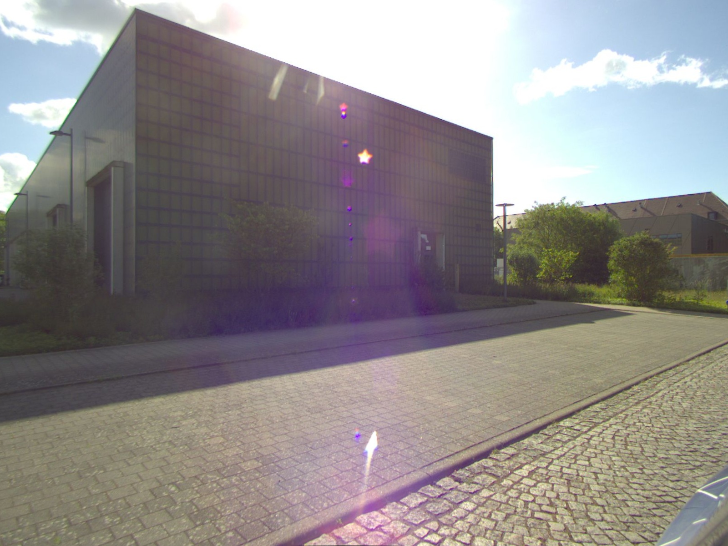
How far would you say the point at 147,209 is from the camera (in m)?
15.8

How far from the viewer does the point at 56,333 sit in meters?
8.70

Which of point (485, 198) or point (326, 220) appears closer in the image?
point (326, 220)

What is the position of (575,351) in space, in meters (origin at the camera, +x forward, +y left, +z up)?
(8.62, -3.96, -1.42)

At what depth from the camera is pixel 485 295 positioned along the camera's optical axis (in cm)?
2157

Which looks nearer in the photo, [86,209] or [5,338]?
[5,338]

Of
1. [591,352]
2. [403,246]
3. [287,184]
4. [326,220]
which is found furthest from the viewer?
[403,246]

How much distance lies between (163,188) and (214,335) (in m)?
8.44

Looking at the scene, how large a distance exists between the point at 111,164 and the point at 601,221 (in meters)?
35.6

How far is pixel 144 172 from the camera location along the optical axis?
15.7 metres

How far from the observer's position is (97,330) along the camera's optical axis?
28.4 ft

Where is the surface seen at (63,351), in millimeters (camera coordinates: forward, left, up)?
(7886, 5363, -1357)

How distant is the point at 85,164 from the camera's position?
21.6 metres

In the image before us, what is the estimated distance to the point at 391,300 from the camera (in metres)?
14.5

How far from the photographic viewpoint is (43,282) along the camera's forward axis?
33.0 feet

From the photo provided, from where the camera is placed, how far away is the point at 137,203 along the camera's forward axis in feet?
51.2

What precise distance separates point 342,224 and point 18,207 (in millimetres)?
45068

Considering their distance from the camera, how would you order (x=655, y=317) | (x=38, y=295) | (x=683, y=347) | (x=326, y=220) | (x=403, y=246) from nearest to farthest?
(x=683, y=347), (x=38, y=295), (x=655, y=317), (x=326, y=220), (x=403, y=246)

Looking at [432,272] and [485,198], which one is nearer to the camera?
[432,272]

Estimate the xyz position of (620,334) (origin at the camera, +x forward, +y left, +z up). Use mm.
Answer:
(10901, -6046, -1397)

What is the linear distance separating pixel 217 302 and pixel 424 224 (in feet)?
51.6

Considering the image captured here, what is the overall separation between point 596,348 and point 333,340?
17.0 feet

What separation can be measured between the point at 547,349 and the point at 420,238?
19.7m
